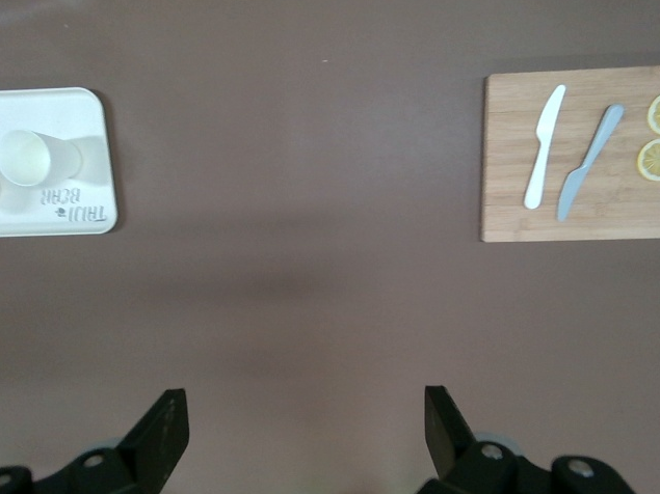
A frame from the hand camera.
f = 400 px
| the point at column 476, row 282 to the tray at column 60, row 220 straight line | 0.665 metres |
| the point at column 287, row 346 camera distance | 0.660 metres |
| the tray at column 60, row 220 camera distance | 0.641 metres |
